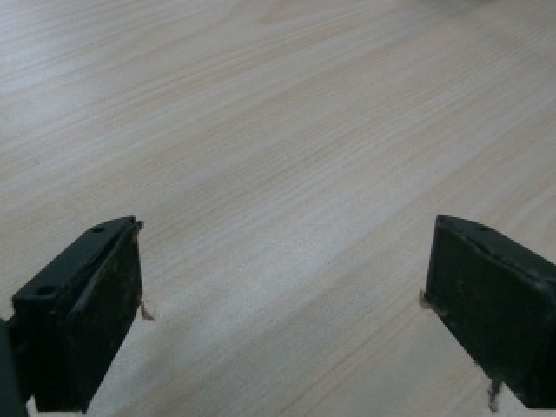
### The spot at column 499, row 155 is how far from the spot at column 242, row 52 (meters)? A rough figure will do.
0.14 m

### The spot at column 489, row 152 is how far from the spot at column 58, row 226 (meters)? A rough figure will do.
0.19 m

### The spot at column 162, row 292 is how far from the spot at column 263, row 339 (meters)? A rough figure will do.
0.04 m

